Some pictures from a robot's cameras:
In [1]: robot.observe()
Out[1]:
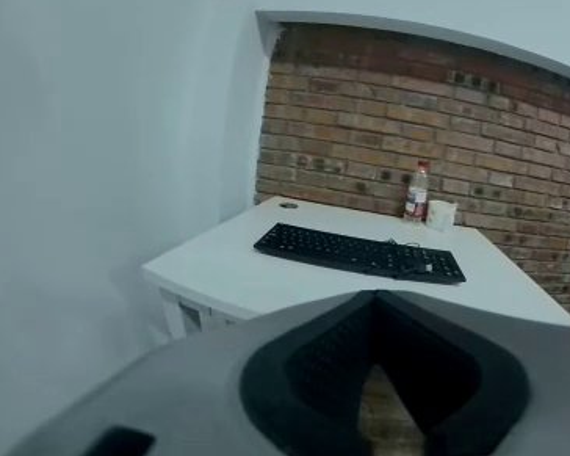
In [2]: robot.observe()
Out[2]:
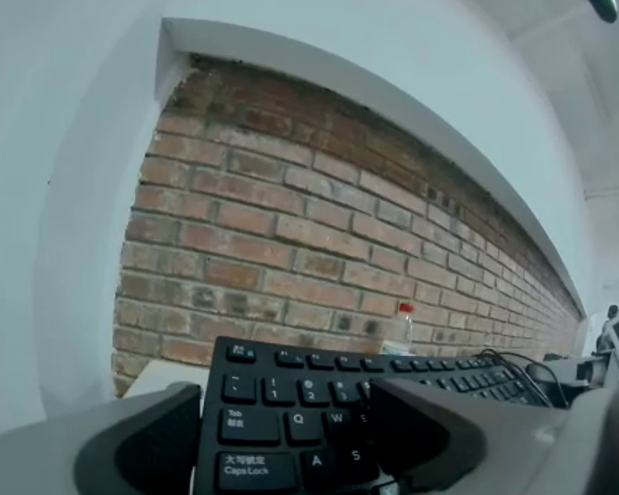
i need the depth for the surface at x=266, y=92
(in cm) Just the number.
45.7

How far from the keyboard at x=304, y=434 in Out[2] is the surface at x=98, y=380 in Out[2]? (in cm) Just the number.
47.4

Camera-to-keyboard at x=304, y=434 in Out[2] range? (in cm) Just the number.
7.1

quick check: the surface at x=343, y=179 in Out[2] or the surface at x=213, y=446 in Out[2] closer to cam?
surface at x=213, y=446 in Out[2]

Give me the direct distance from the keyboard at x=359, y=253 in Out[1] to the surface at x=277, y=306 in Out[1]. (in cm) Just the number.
21.1

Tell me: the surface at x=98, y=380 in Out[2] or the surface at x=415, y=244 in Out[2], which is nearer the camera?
surface at x=98, y=380 in Out[2]

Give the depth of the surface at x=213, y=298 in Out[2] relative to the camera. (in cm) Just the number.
38.3

